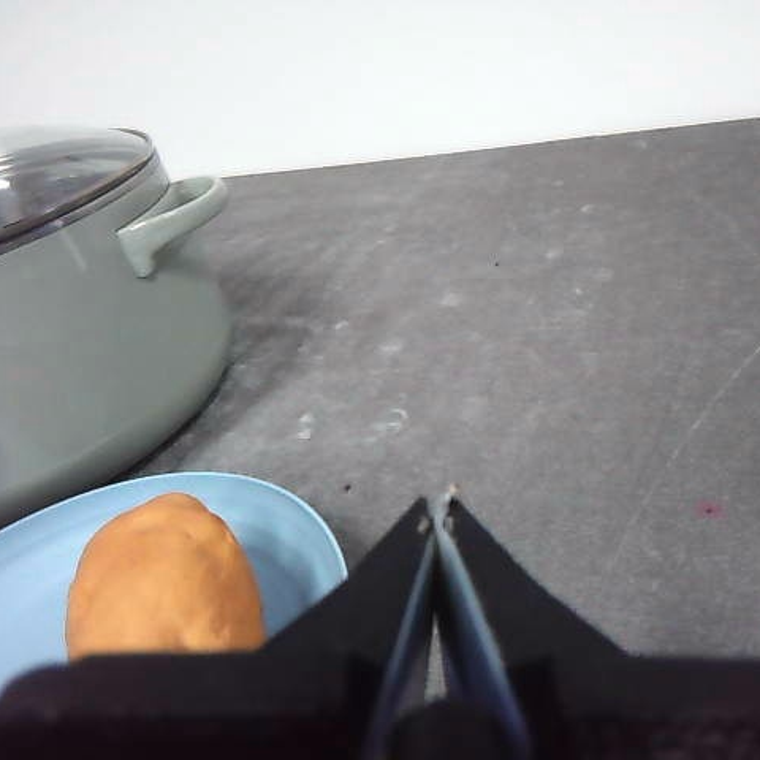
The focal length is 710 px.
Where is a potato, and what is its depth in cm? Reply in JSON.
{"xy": [163, 578], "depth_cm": 22.4}
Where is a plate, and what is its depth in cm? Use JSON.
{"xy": [11, 572], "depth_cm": 30.7}
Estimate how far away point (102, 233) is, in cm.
32.2
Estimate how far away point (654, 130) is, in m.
0.690
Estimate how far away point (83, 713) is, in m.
0.052
